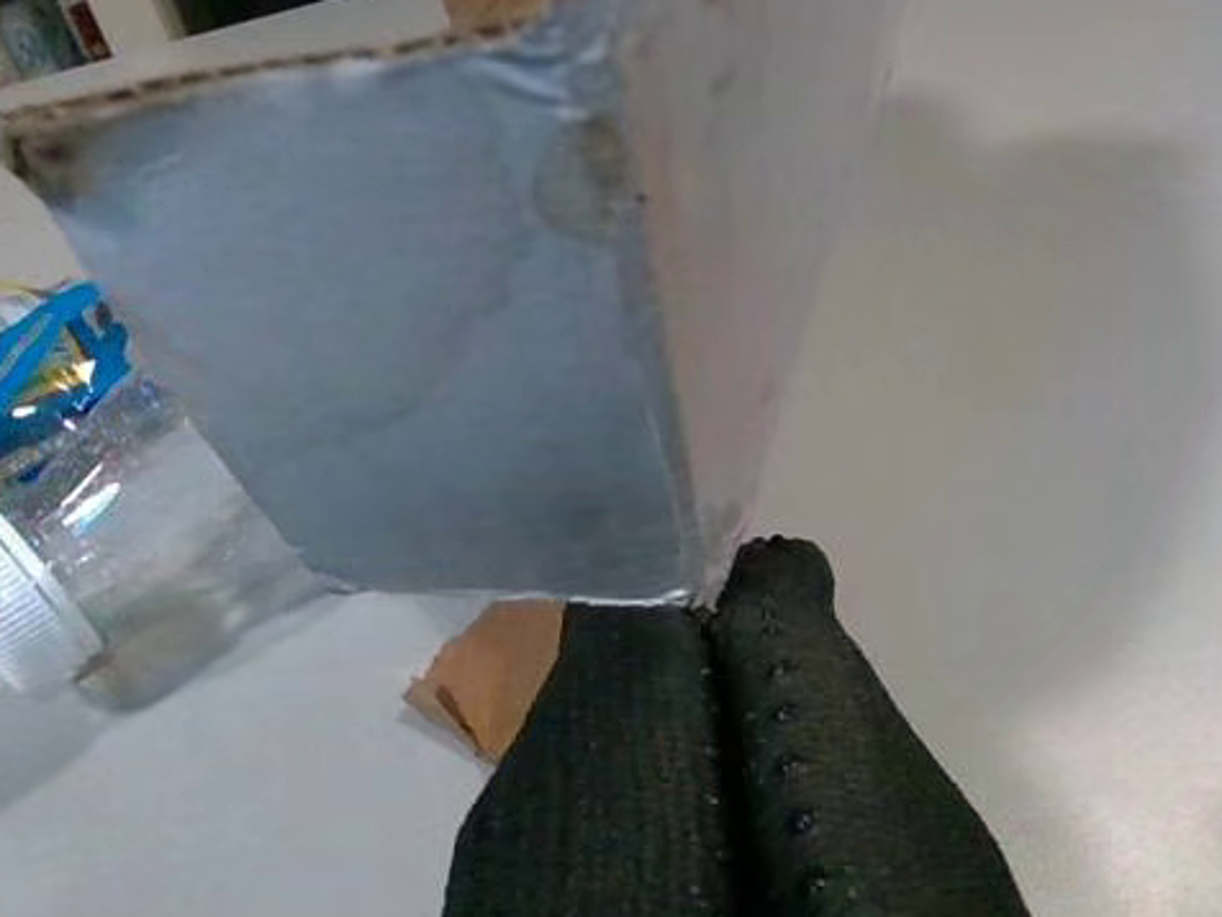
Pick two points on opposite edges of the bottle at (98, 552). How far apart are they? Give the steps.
True size ≈ 4.4 cm
Opposite edges: (37, 476), (194, 673)
Size in pixels = √((194 - 37)² + (673 - 476)²) = 252 px
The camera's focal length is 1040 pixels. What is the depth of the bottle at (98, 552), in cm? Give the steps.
Distance from the camera = focal length × true size / size in pixels = 1040 × 4.4 / 252 = 18.2 cm
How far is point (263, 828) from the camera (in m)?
0.15
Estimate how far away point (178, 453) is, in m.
0.18
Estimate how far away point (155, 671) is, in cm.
18.2
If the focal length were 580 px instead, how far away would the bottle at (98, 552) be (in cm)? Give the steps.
Distance from the camera = focal length × true size / size in pixels = 580 × 4.4 / 252 = 10.1 cm
